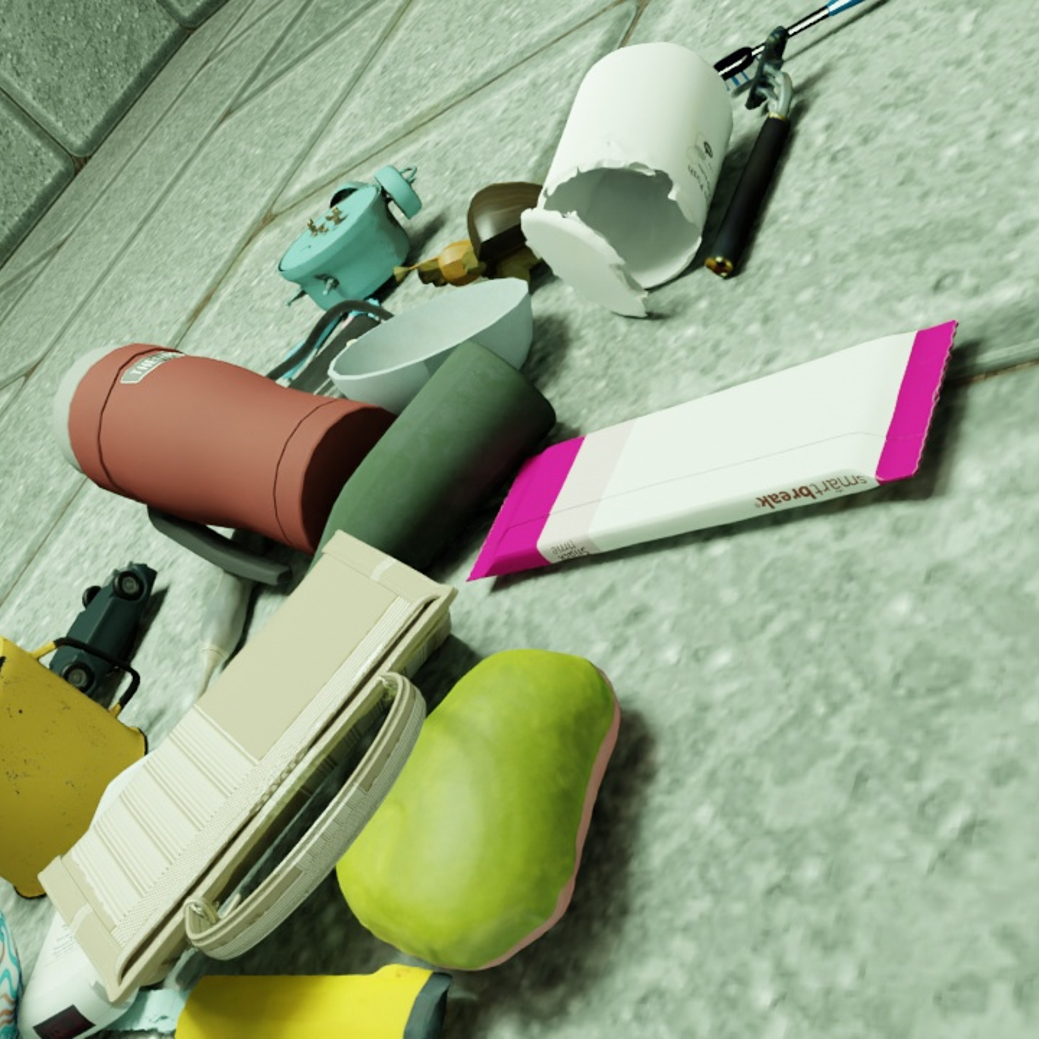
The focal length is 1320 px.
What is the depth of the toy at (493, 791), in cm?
40.7
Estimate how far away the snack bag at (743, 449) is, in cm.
48.0
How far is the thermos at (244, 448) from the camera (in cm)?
67.6
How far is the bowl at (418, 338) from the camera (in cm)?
65.4
